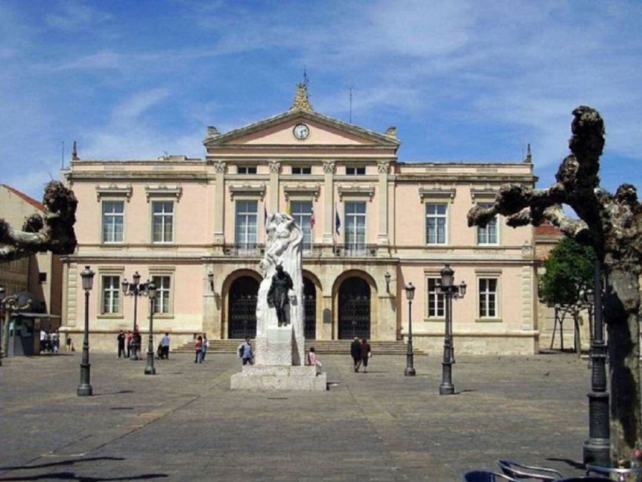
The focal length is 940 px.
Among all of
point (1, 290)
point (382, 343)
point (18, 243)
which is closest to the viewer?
point (18, 243)

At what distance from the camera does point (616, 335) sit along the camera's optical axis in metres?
10.7

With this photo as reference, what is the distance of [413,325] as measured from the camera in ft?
189

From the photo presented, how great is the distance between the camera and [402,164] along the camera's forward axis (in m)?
59.7

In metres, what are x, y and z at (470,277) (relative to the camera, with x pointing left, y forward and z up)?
(-9.31, 58.75, -2.26)

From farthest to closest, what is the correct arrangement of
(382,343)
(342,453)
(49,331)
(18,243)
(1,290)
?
(49,331) > (382,343) > (1,290) > (342,453) > (18,243)

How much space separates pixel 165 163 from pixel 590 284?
27.9 metres

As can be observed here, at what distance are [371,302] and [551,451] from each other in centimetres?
4294

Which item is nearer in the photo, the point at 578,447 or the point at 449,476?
the point at 449,476

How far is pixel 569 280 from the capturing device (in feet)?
200

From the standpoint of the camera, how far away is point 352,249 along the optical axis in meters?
58.5

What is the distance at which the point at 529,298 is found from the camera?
193ft

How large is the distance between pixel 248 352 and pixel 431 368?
942 centimetres

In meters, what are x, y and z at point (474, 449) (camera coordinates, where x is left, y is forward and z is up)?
(-2.47, 15.15, -3.34)

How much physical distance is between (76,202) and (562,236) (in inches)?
2427

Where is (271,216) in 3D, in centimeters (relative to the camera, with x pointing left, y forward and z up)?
(168, 3195, 83)

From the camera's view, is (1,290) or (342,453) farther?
(1,290)

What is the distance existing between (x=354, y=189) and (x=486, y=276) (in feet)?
32.3

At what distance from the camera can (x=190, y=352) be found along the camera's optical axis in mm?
55812

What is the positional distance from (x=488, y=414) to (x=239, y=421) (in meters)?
5.67

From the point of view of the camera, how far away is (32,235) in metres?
10.6

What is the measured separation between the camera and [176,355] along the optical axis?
5369cm

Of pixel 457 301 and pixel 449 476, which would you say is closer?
pixel 449 476
